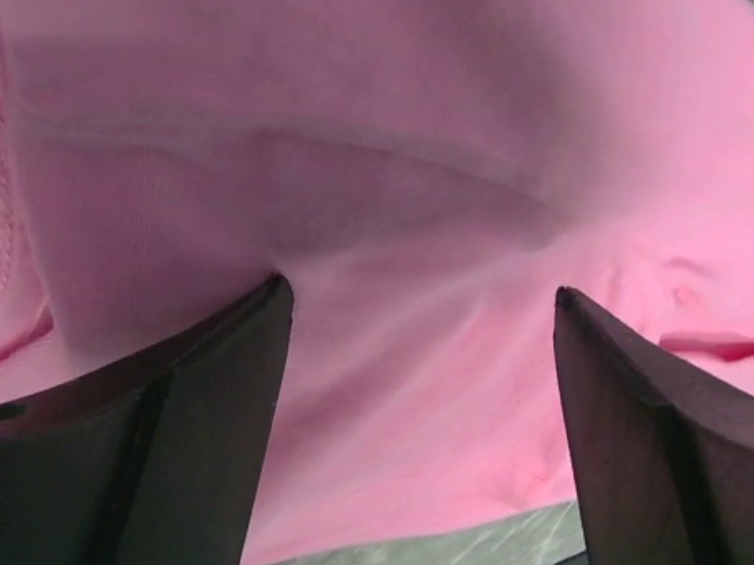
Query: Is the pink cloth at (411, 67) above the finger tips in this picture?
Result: Yes.
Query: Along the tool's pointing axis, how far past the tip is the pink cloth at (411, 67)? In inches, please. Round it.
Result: 1 in.
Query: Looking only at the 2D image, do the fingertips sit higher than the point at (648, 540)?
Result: Yes.
